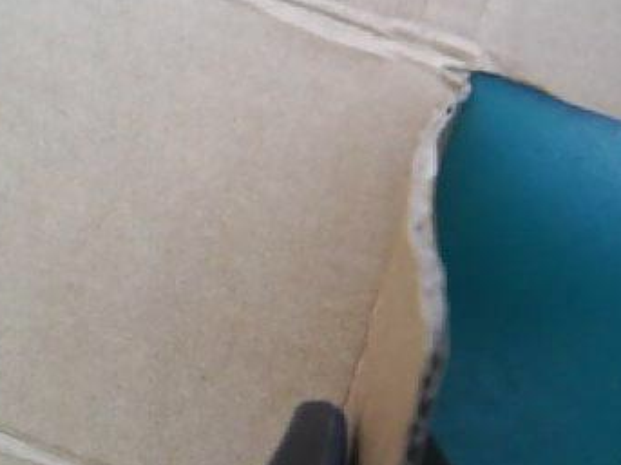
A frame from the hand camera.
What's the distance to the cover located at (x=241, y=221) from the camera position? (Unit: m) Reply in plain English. Looking through the camera, the cover located at (x=241, y=221) is about 0.162 m away.
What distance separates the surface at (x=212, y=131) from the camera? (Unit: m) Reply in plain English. The camera is separated from the surface at (x=212, y=131) by 0.159 m.
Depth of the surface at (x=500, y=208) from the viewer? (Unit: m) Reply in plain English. The camera is separated from the surface at (x=500, y=208) by 0.151 m.
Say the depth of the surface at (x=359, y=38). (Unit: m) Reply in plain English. The depth of the surface at (x=359, y=38) is 0.150 m.
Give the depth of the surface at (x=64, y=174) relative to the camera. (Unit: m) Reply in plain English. The distance between the lens and the surface at (x=64, y=174) is 0.167 m.
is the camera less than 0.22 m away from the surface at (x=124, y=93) Yes.
